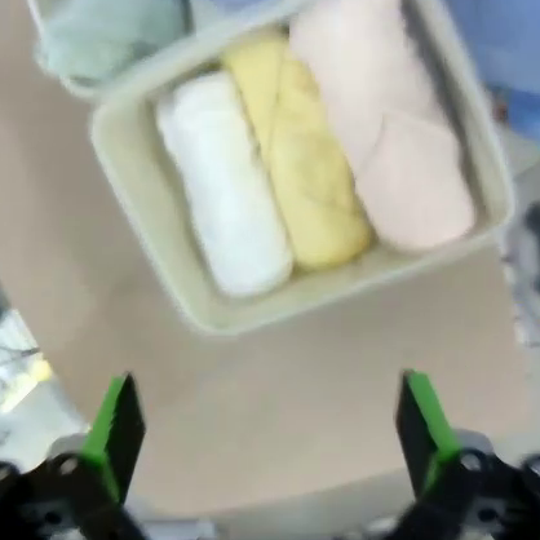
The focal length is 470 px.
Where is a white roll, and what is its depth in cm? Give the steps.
Pixel: (222, 202)
Edges: (188, 82), (261, 294)
Size in the image = √((261 - 188)² + (294 - 82)²) = 224 px
Physical size ≈ 20.2 cm
Depth = focal length · physical size / size in the image = 470 · 20.2 / 224 = 42.4 cm
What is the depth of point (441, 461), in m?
0.090
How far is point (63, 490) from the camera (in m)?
0.085
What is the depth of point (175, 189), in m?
0.450
